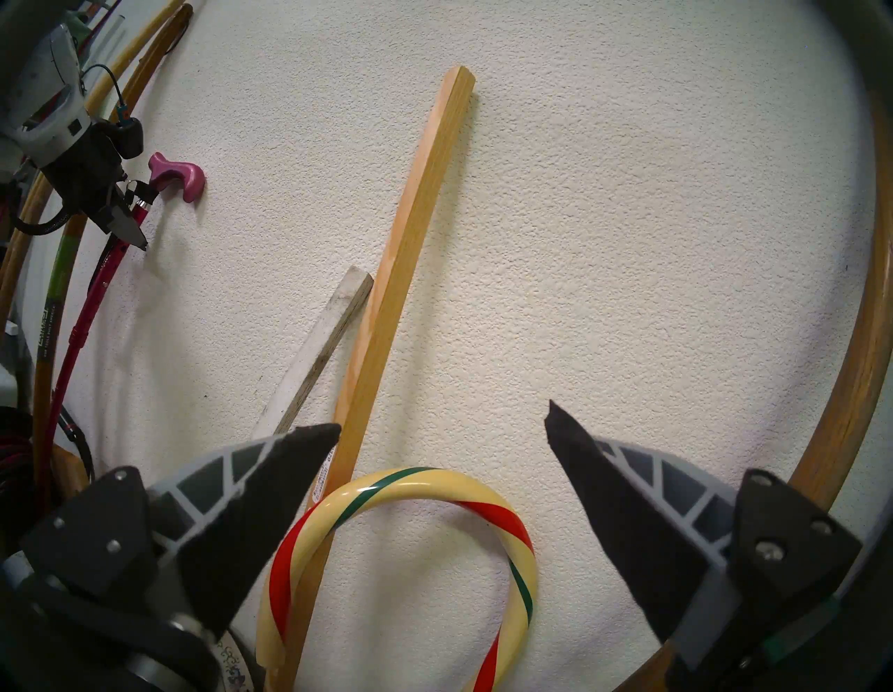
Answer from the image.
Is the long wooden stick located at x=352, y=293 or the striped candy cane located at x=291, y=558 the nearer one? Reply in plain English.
The closer one is the striped candy cane.
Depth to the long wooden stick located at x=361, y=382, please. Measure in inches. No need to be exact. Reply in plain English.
Looks like 9 in.
